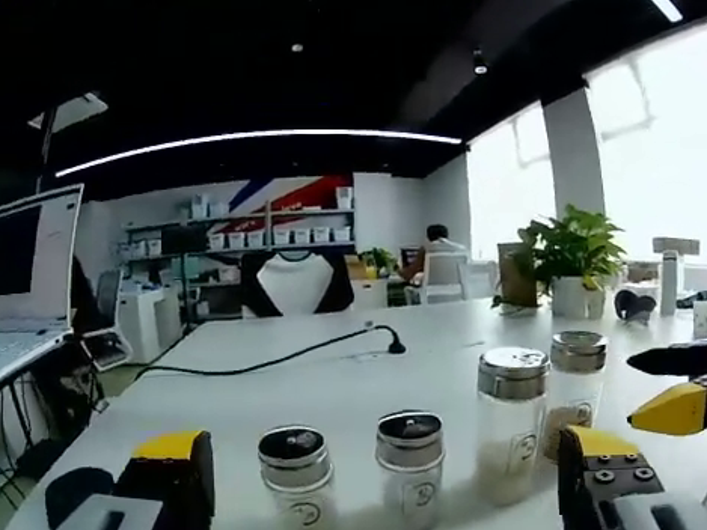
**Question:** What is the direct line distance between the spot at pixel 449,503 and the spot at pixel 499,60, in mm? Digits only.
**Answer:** 3287

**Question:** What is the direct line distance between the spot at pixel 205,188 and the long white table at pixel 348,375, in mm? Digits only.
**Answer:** 5375

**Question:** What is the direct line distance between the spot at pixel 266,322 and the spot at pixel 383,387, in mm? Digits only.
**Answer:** 675

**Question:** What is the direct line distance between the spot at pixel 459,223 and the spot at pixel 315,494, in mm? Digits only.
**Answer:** 4722

